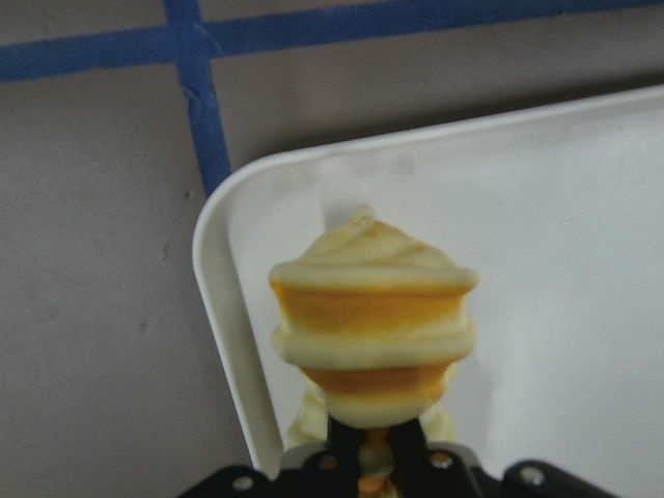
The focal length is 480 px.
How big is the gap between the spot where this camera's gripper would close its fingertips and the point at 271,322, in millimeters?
50

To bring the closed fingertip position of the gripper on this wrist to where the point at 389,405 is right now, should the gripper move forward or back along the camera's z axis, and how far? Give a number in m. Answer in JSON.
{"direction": "back", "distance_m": 0.032}

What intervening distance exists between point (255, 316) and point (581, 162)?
0.418ft

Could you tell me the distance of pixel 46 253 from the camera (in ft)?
0.534

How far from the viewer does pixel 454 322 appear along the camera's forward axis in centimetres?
13.3

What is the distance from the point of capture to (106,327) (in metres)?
0.175

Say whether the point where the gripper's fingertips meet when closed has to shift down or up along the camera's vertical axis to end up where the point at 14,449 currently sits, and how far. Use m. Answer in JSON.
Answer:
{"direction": "down", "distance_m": 0.023}

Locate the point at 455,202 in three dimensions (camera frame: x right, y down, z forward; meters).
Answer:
(0.043, -0.016, 0.169)

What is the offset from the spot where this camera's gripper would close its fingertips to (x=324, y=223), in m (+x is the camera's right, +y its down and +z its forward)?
(-0.015, -0.066, 0.006)

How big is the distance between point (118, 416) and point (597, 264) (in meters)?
0.195

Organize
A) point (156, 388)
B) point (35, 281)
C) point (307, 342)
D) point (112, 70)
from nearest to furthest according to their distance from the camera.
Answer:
point (307, 342), point (112, 70), point (35, 281), point (156, 388)

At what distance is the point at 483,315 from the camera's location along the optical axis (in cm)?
18.7

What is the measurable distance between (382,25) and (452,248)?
7.9 cm

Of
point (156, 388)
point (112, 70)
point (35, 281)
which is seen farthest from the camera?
point (156, 388)

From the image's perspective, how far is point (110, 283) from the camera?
0.555 feet

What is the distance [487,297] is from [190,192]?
11.5cm

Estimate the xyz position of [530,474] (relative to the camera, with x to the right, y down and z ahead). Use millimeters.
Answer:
(42, 49, 104)

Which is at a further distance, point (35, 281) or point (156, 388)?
point (156, 388)

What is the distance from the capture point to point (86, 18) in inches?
5.45

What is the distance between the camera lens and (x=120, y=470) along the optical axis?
200 millimetres

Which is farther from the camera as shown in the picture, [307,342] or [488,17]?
[488,17]

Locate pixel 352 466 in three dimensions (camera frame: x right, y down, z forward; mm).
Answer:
(4, 51, 113)

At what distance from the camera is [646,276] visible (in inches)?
7.41

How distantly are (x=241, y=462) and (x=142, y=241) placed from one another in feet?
0.343

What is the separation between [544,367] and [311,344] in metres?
0.123

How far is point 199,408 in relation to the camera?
19.2 centimetres

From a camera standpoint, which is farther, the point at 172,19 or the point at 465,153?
the point at 465,153
